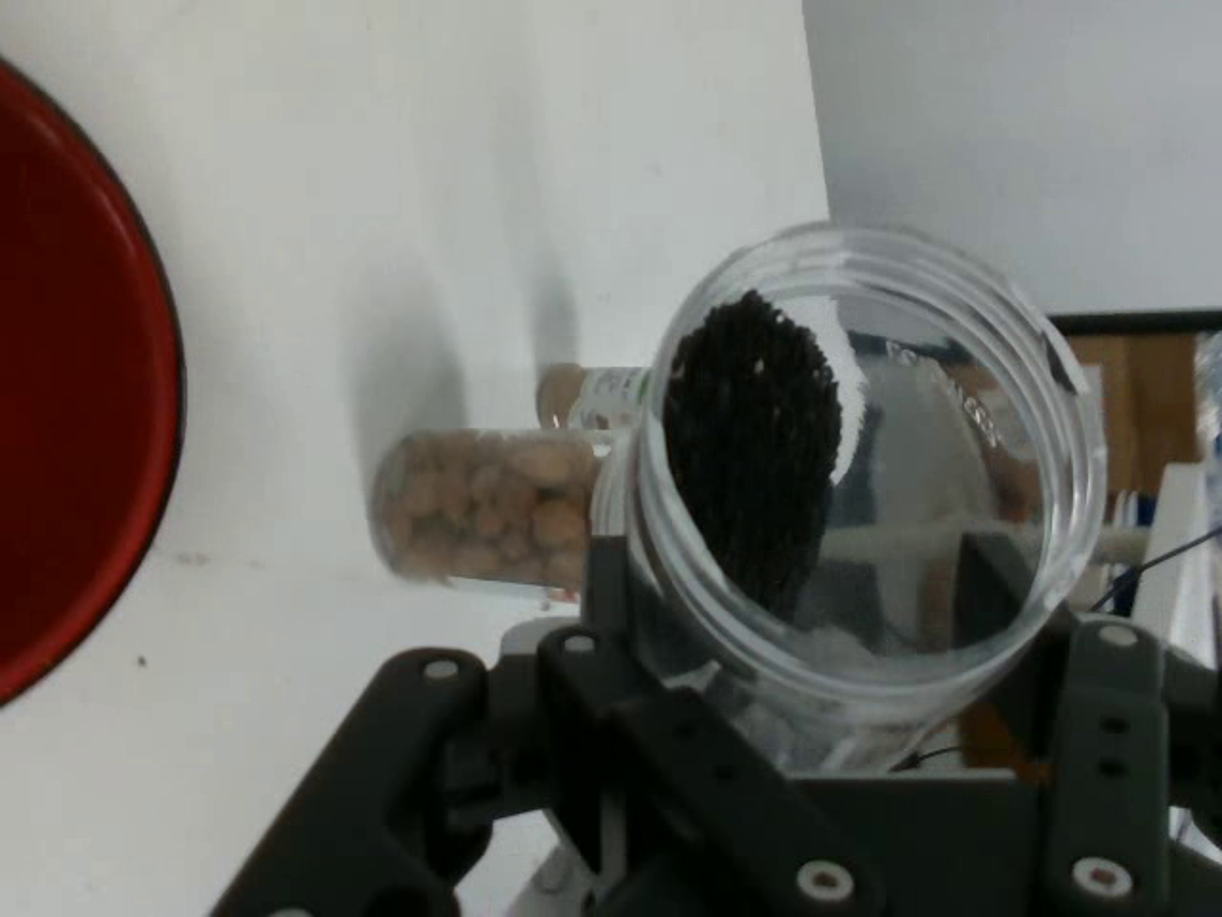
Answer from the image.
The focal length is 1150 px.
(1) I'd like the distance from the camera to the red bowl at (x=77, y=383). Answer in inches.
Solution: The camera is 11.8 in from the red bowl at (x=77, y=383).
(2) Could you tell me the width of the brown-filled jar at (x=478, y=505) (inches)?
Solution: 2.2 in wide.
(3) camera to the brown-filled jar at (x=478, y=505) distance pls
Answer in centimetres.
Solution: Somewhere near 41.6 cm.
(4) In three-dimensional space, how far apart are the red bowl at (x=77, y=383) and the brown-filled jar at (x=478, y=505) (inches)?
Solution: Somewhere around 5.9 in.
